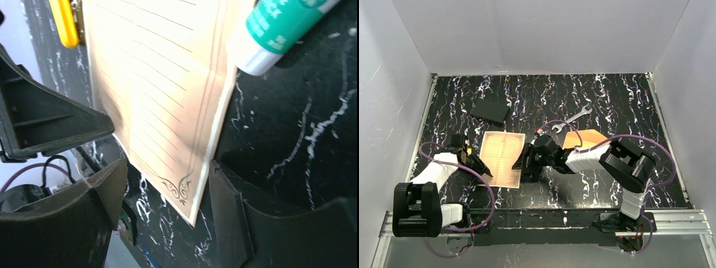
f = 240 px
> i need the depth for the black marbled table at x=332, y=128
(in inches) Tell me briefly.
It's 3.6 inches away.
> Need depth of the point at x=188, y=126 from the camera. (in inches) Tell me briefly.
Its depth is about 6.3 inches.
> Any idea how far the green-and-white glue stick at x=276, y=28 is from the black marbled table at x=332, y=128 (inches)? Tell me briefly.
roughly 1.7 inches
> Depth of the green-and-white glue stick at x=276, y=28 from the viewer (inches)? Tell me briefly.
Roughly 3.1 inches.
> From this vantage point, how far off is the point at x=324, y=167 (inches)? Tell me briefly.
Close to 3.9 inches.
> Assess if the point at x=55, y=227 is at a larger distance from the camera than the point at x=145, y=231.
no
